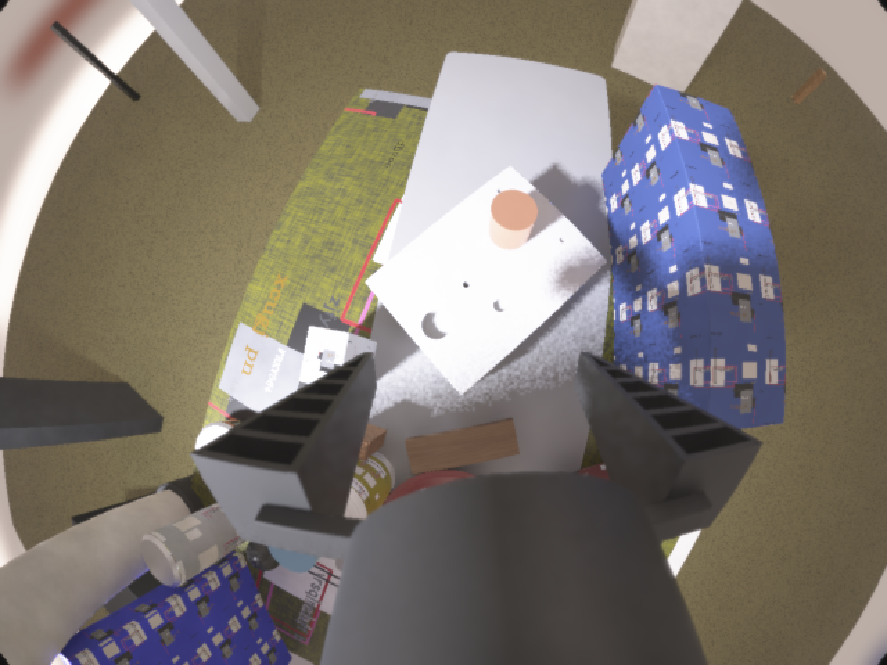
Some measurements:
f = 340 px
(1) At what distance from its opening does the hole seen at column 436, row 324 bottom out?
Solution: 0.011m.
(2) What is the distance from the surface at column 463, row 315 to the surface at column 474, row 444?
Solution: 0.115m.
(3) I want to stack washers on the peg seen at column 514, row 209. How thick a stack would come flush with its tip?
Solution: 0.036m.
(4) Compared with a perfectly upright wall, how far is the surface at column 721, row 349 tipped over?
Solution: 90°.
